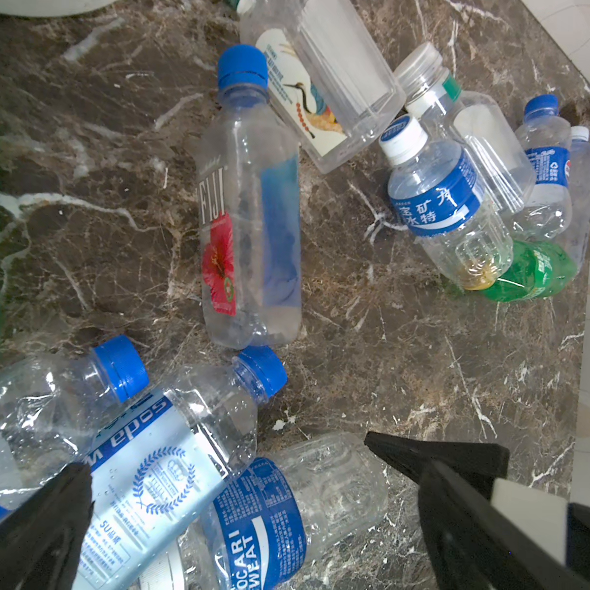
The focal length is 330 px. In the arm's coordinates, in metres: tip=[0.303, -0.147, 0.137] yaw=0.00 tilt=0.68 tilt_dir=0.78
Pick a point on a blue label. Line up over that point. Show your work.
Blue label: pixel (256, 507)
Where the gripper would land: (169, 403)
Error right in the image ≈ 0.047 m
Error up in the image ≈ -0.061 m
Image right, in the arm's axes = (cos(yaw), sin(yaw)) = (cos(0.00), sin(0.00)) = (1.000, 0.000)
Image up, in the arm's axes = (-sin(yaw), cos(yaw)) = (0.000, 1.000)
Move = error right × image right + error up × image up = 0.047 × (1.000, 0.000) + (-0.061) × (0.000, 1.000) = (0.047, -0.061) m
Goal = tip + move = (0.303, -0.147) + (0.047, -0.061) = (0.350, -0.208) m
Distance to move = √(0.047² + (-0.061)²) = 0.077 m
Already lined up (within 0.02 m)? 0.077 ≥ 0.02, so no
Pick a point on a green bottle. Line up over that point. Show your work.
Green bottle: pixel (541, 271)
Where the gripper would land: (169, 403)
Error right in the image ≈ 0.376 m
Error up in the image ≈ 0.071 m
Image right, in the arm's axes = (cos(yaw), sin(yaw)) = (cos(0.00), sin(0.00)) = (1.000, 0.000)
Image up, in the arm's axes = (-sin(yaw), cos(yaw)) = (0.000, 1.000)
Move = error right × image right + error up × image up = 0.376 × (1.000, 0.000) + 0.071 × (0.000, 1.000) = (0.376, 0.071) m
Goal = tip + move = (0.303, -0.147) + (0.376, 0.071) = (0.679, -0.076) m
Distance to move = √(0.376² + 0.071²) = 0.383 m
Already lined up (within 0.02 m)? 0.383 ≥ 0.02, so no
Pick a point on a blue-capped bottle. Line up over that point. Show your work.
Blue-capped bottle: pixel (443, 205)
Where the gripper would land: (169, 403)
Error right in the image ≈ 0.216 m
Error up in the image ≈ 0.116 m
Image right, in the arm's axes = (cos(yaw), sin(yaw)) = (cos(0.00), sin(0.00)) = (1.000, 0.000)
Image up, in the arm's axes = (-sin(yaw), cos(yaw)) = (0.000, 1.000)
Move = error right × image right + error up × image up = 0.216 × (1.000, 0.000) + 0.116 × (0.000, 1.000) = (0.216, 0.116) m
Goal = tip + move = (0.303, -0.147) + (0.216, 0.116) = (0.519, -0.031) m
Distance to move = √(0.216² + 0.116²) = 0.245 m
Already lined up (within 0.02 m)? 0.245 ≥ 0.02, so no
